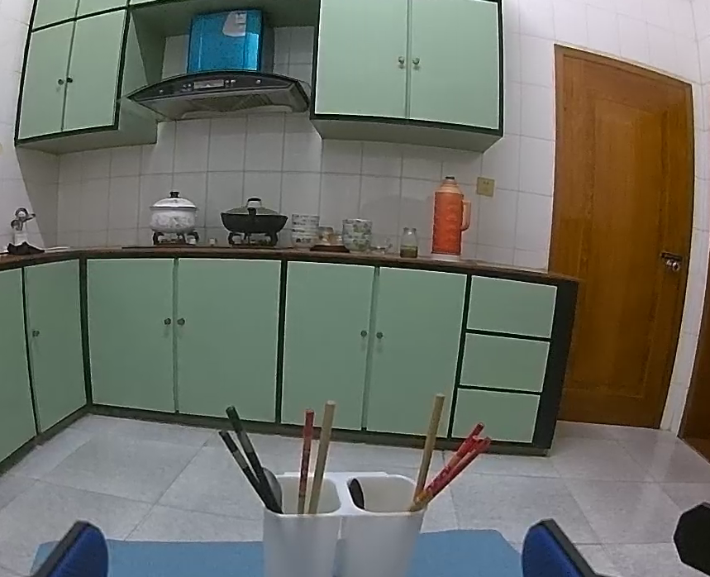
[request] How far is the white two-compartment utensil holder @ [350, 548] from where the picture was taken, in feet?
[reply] 1.4
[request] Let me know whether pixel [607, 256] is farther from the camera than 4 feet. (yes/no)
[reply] Yes
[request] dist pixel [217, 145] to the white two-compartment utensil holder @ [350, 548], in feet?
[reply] 8.1
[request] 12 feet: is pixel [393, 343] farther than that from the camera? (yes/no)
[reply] No
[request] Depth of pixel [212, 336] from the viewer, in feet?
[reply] 6.8
